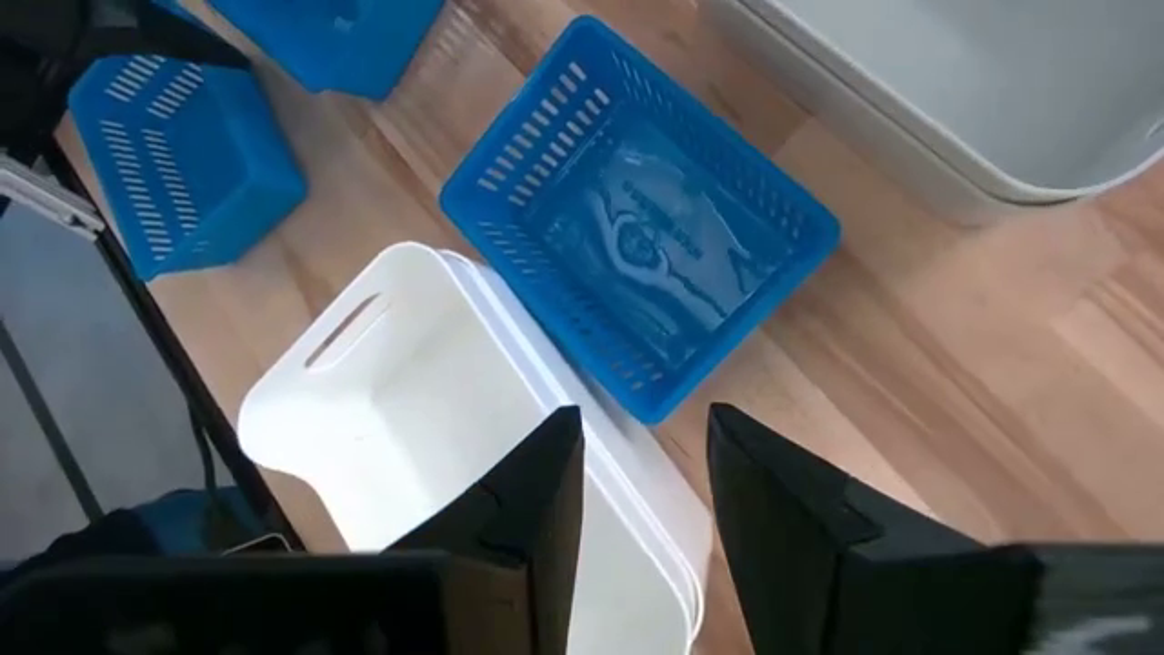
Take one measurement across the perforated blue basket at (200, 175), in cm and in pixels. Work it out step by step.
True size: about 12.2 cm
Edges: (103, 186), (273, 117)
Apparent size = sqrt((273 - 103)^2 + (186 - 117)^2) = 183 px
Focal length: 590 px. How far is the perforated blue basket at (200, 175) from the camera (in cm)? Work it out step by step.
Depth = focal length * true size / apparent size = 590 * 12.2 / 183 = 39.3 cm
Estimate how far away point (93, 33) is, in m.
0.260
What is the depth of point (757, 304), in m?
0.234
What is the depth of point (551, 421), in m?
0.096
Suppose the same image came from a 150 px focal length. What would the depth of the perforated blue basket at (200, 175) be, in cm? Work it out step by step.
Depth = focal length * true size / apparent size = 150 * 12.2 / 183 = 10.0 cm
